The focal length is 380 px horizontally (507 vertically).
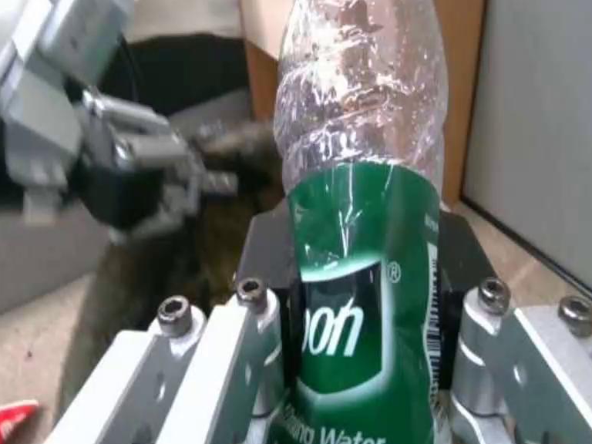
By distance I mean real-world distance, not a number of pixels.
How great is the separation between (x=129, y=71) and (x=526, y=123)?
0.762 metres

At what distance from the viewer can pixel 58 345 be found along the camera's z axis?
0.732 meters

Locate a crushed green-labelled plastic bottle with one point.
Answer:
[362,168]

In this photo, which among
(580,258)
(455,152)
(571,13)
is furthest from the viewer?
(455,152)

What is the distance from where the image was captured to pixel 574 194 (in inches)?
23.14

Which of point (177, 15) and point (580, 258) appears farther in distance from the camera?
point (177, 15)

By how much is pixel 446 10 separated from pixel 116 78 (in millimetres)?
632

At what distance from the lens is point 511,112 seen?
644mm

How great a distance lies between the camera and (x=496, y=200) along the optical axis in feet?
2.435

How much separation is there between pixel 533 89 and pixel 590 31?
10.9cm

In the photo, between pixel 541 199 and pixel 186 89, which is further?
pixel 186 89

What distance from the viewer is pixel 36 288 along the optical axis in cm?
81.4

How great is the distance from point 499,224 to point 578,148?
0.214 m

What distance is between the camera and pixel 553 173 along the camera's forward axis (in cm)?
61.1

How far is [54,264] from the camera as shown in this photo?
0.813 meters

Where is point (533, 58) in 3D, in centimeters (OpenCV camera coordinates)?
(38.6, -19.9, 57.8)

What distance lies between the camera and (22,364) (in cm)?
71.6

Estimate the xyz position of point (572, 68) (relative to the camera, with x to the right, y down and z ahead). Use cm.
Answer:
(41.6, -17.3, 52.9)
